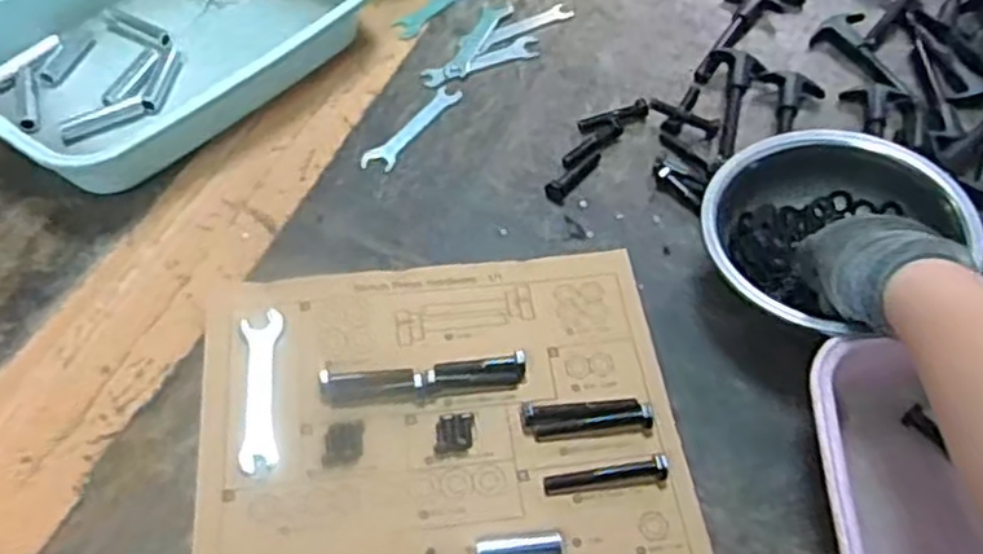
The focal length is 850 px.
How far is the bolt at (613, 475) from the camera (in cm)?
52.0
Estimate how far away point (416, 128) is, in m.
0.70
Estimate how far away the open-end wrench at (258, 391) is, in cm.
55.3
